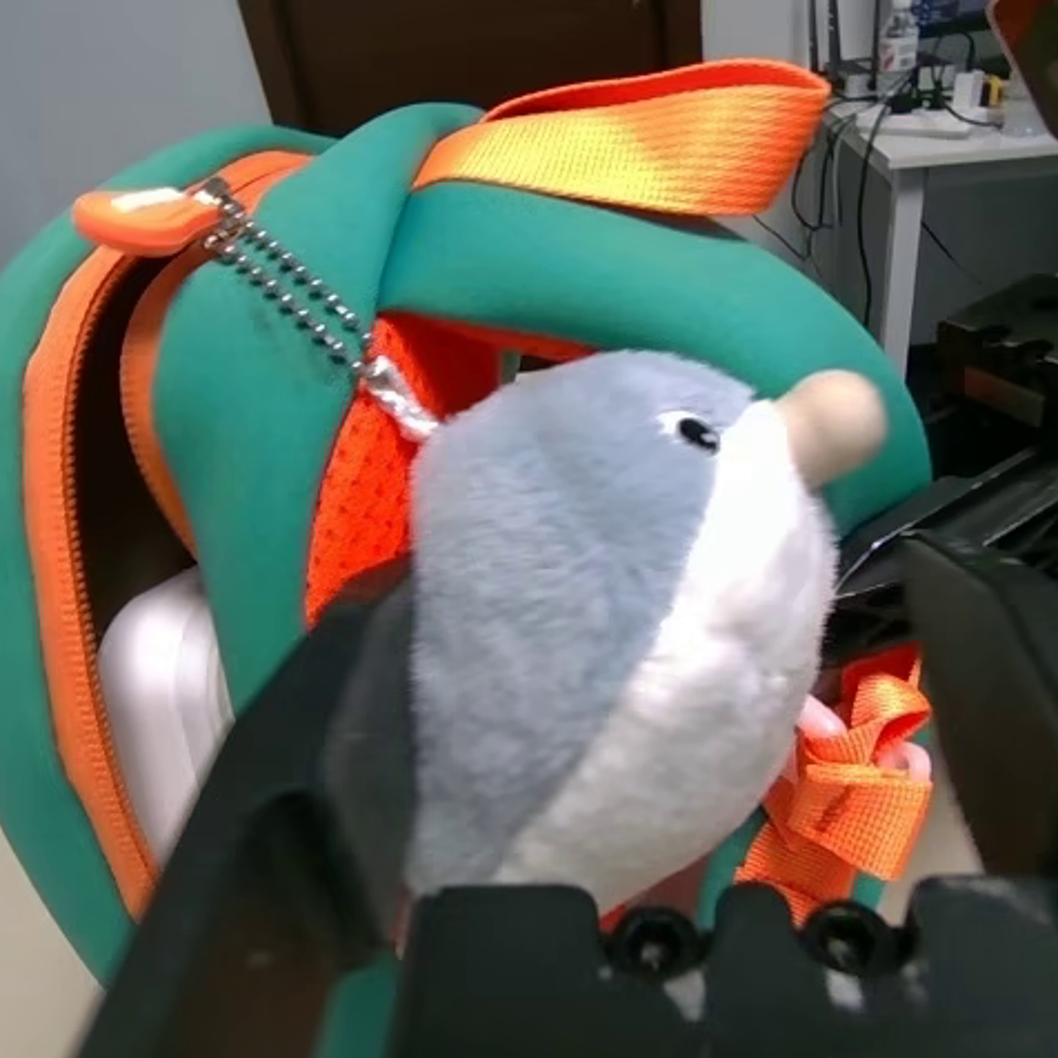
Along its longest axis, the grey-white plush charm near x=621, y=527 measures 0.08 m.
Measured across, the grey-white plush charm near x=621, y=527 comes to 0.05 m.
